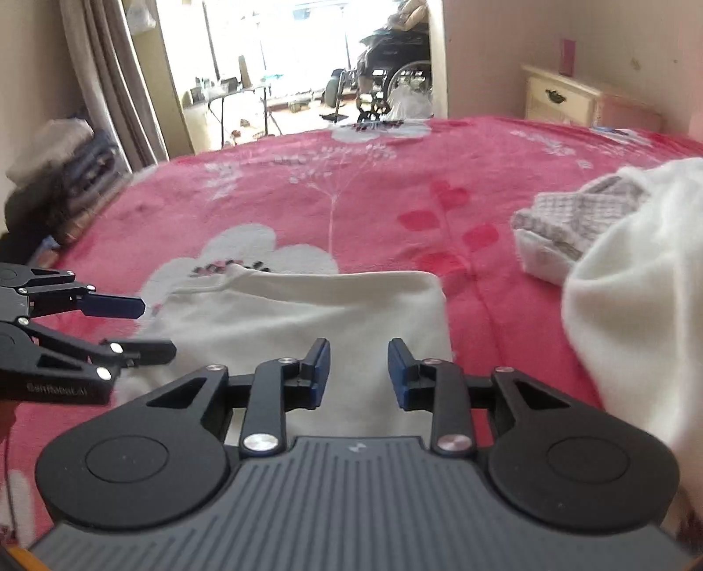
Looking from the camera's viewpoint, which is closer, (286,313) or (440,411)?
(440,411)

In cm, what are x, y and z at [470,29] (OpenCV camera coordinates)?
(53.8, -117.1, 117.2)

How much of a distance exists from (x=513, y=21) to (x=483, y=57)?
0.874 ft

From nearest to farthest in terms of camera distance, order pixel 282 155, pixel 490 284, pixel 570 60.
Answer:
pixel 490 284 → pixel 282 155 → pixel 570 60

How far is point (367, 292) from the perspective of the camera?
248mm

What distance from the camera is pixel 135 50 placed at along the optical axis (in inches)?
48.85

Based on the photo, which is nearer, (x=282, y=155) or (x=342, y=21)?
(x=282, y=155)

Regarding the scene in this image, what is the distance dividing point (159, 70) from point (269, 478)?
222.5cm

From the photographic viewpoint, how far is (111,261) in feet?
1.306

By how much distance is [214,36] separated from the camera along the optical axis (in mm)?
1998

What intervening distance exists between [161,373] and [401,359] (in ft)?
0.629

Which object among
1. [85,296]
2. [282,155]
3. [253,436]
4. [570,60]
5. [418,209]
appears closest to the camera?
[253,436]

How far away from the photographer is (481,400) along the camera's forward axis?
0.277 ft

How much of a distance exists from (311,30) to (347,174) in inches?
124.23

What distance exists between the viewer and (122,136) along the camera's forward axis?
127.6cm

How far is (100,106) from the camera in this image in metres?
1.092

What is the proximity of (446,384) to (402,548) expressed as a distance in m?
0.051

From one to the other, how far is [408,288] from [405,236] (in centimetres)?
12.7

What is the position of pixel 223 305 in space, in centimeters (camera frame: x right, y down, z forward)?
(-11.2, 2.5, 25.9)

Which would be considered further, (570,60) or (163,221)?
(570,60)

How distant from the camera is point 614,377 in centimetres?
16.9

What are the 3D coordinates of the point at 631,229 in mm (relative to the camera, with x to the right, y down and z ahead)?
(256, -43, 226)

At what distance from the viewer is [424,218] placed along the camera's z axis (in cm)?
37.9
